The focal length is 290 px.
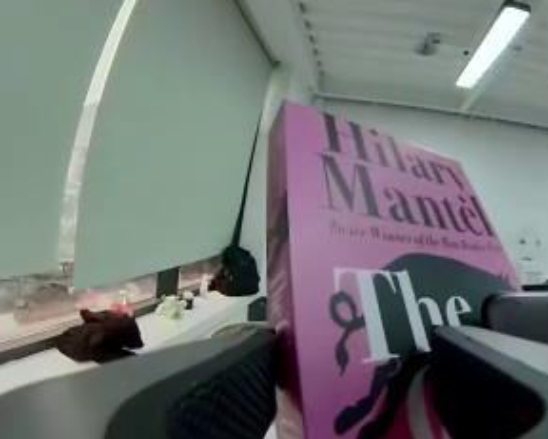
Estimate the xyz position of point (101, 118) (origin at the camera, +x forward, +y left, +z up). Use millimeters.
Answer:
(1120, 728, 392)

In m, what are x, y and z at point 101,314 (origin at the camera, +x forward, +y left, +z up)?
(1.242, 0.777, -0.425)

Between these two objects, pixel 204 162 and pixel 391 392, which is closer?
pixel 391 392

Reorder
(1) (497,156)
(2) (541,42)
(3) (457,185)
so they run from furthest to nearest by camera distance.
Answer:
(1) (497,156), (2) (541,42), (3) (457,185)

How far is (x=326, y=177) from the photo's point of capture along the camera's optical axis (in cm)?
13.3

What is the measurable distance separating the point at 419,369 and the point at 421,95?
382.7cm

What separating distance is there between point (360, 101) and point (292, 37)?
1.535 metres

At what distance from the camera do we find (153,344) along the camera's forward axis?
4.482 ft

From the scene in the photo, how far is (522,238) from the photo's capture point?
2682 mm

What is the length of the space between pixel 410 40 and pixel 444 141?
4.868 ft

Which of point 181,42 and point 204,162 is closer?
point 181,42

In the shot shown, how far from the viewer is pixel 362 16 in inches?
81.16

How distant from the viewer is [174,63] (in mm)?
1432

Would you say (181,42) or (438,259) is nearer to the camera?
(438,259)

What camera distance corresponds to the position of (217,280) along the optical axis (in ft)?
7.886

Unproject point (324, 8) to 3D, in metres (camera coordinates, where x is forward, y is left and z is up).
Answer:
(2.103, -0.353, 1.843)

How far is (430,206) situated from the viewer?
0.453 feet

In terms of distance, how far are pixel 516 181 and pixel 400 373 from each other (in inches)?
160.11

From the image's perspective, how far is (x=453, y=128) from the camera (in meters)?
3.076

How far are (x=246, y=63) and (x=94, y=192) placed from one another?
63.89 inches

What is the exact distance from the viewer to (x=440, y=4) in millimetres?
1613

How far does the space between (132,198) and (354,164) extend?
1.455 meters

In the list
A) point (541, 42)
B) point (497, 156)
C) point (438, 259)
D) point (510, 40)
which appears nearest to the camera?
point (438, 259)
